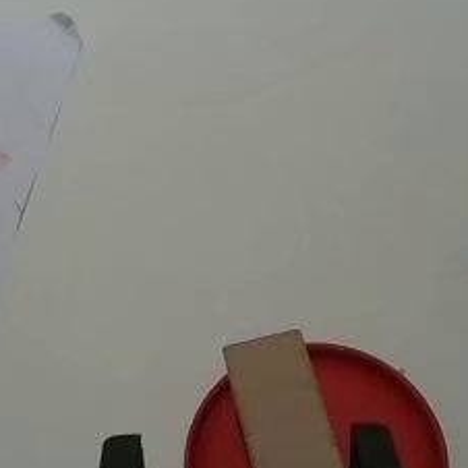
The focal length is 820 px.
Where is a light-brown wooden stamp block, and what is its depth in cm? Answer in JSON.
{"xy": [290, 448], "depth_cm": 16.5}
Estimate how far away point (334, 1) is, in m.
0.30
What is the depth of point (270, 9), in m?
0.30
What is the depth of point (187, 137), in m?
0.27
